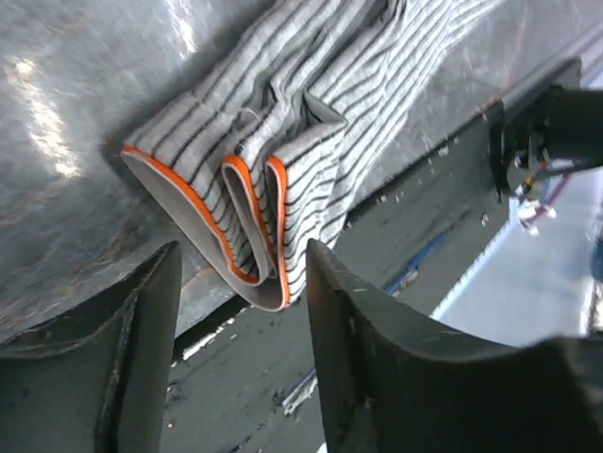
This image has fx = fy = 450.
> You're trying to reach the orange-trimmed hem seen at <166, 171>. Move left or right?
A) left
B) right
A) left
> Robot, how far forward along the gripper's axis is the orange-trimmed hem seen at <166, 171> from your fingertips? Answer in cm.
1 cm.
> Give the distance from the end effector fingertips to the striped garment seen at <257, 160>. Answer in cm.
3 cm.
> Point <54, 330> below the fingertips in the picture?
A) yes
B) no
A) yes
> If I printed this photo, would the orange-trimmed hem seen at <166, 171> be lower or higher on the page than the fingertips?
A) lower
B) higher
B) higher
